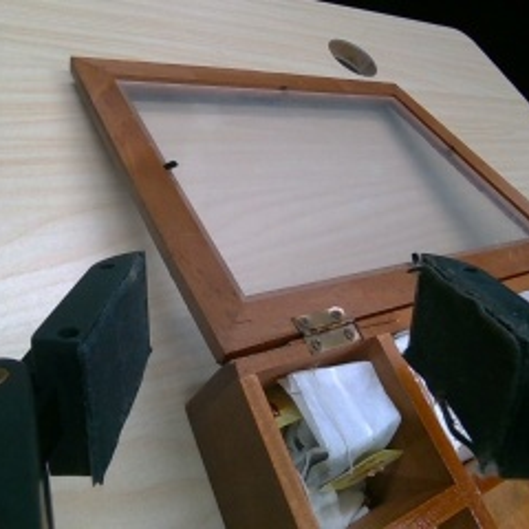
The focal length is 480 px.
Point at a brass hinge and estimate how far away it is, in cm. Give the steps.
Location: (329, 329)
Edge pixels: (321, 311), (333, 346)
Apparent span = sqrt((333 - 321)^2 + (346 - 311)^2) = 37 px
Physical span ≈ 1.4 cm
Depth = focal length * physical span / apparent span = 480 * 1.4 / 37 = 18.2 cm
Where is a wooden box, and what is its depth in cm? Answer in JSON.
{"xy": [270, 159], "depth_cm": 29.7}
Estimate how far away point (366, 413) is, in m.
0.168
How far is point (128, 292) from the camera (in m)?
0.089
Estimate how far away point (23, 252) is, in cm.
19.9
